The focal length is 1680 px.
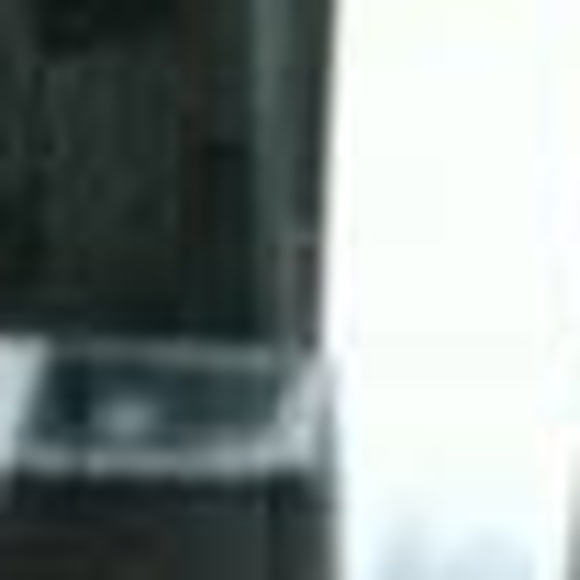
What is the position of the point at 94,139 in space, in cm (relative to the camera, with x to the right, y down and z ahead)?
(-4.6, -3.6, 40.4)

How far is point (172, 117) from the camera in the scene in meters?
0.410

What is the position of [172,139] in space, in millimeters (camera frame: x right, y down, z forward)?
(-29, -37, 413)

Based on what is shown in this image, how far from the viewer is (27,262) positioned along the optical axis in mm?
413

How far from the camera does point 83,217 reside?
1.357 feet

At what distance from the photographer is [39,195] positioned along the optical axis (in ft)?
1.328

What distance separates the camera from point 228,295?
44.5 centimetres

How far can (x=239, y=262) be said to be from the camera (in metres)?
0.441

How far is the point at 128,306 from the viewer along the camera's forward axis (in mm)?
432

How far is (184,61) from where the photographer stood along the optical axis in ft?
1.324

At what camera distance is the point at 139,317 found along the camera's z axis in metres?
0.436
